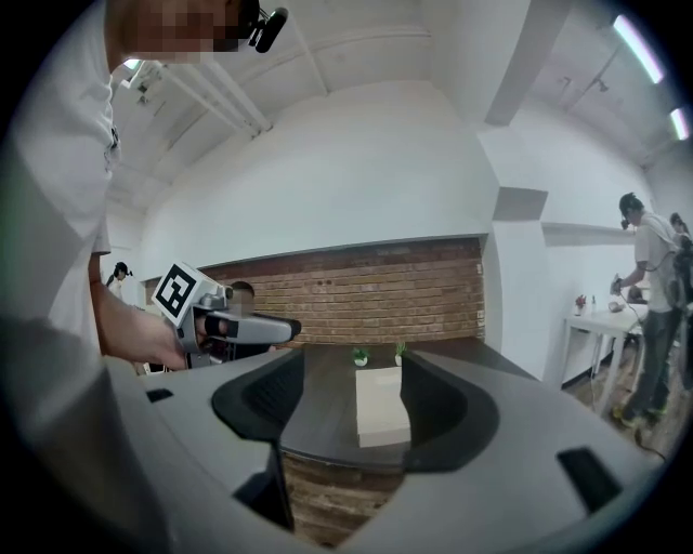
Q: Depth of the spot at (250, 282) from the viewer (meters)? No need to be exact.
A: 1.32 meters.
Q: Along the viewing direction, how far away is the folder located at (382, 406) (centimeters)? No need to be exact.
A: 40 centimeters.
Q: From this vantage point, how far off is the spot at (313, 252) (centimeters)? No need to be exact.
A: 120 centimeters.
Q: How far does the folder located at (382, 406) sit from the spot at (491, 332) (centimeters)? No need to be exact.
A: 90 centimeters.
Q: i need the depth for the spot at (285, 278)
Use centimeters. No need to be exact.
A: 124 centimeters.
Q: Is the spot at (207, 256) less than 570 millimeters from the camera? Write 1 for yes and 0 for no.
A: 0
